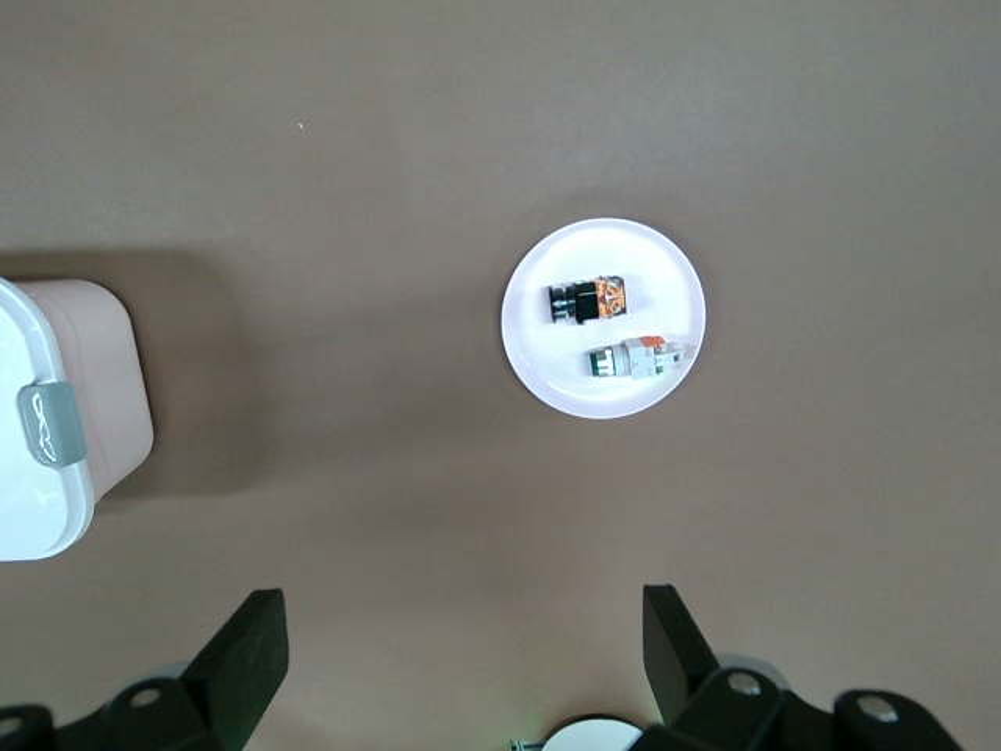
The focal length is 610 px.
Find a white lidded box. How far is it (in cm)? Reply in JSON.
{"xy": [46, 421], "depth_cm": 44.9}
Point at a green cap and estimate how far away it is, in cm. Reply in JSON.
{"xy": [634, 360], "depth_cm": 53.9}
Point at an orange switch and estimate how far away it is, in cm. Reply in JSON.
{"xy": [588, 296], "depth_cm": 53.0}
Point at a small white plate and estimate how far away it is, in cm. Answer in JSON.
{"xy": [601, 402], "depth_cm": 57.9}
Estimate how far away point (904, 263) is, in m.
0.540
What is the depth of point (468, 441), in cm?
60.7
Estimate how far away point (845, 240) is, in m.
0.537
